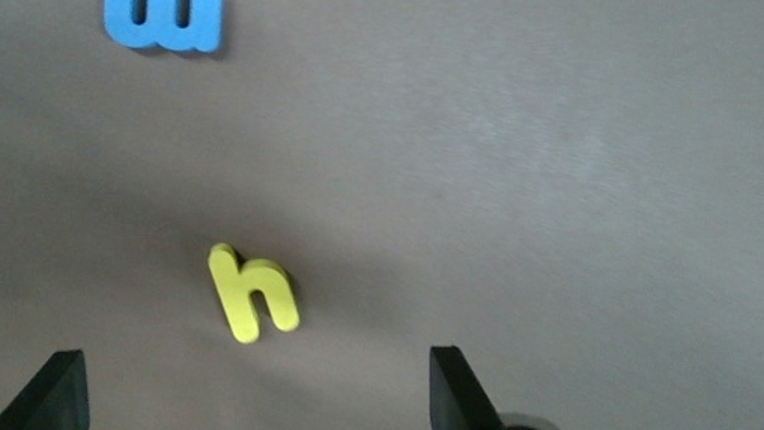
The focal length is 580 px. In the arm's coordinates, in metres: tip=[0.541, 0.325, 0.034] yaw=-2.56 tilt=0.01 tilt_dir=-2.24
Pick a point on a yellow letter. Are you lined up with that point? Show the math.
Yellow letter: pixel (266, 277)
Where the gripper would land: (264, 309)
Offset right in the picture ≈ 0.001 m
Offset up in the picture ≈ 0.011 m
Picture right, in the arm's axes = (cos(yaw), sin(yaw)) = (cos(-2.56), sin(-2.56)) = (-0.836, -0.549)
Picture up, in the arm's axes = (-sin(yaw), cos(yaw)) = (0.549, -0.836)
Move = offset right * picture right + offset up * picture up = 0.001 * (-0.836, -0.549) + 0.011 * (0.549, -0.836) = (0.005, -0.010) m
Goal = tip + move = (0.541, 0.325) + (0.005, -0.010) = (0.546, 0.315) m
Length of the move = sqrt(0.005^2 + (-0.010)^2) = 0.011 m
Lined up (within 0.02 m)? 0.011 < 0.02, so yes
